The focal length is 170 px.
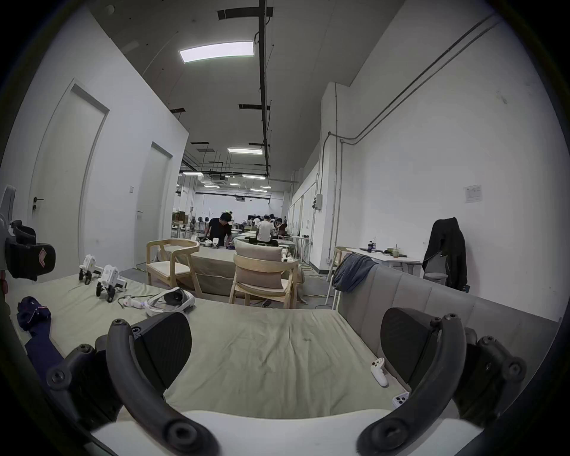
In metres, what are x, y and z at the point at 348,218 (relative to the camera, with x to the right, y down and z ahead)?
(1.431, -0.240, 3.644)

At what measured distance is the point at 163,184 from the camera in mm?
2945

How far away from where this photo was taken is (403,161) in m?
1.988

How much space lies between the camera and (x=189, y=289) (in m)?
1.931

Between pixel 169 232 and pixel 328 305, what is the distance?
143.82 inches

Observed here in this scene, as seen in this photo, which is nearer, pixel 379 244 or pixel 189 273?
pixel 189 273

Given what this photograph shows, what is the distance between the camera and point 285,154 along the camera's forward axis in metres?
8.310

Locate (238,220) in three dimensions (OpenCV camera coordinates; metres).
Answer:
(-2.087, -0.357, 7.403)

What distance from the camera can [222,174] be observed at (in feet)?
24.268

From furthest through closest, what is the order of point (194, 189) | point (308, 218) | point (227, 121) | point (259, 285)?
point (194, 189)
point (227, 121)
point (308, 218)
point (259, 285)

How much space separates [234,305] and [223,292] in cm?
122.0

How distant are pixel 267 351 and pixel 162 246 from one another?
66.87 inches

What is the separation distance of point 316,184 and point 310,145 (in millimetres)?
4194

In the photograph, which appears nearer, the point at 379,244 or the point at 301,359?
the point at 301,359

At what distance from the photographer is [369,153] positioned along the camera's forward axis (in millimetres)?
2996

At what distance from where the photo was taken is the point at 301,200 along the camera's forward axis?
6.979 metres

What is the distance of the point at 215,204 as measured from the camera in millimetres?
7340

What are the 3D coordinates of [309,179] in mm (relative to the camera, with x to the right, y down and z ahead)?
(857, -1753, 5784)

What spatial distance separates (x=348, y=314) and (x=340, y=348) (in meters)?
0.260

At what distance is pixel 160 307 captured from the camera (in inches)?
25.00

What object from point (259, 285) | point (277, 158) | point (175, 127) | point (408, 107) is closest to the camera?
point (259, 285)

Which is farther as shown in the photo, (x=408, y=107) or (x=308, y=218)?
(x=308, y=218)

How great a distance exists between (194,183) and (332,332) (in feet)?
27.695
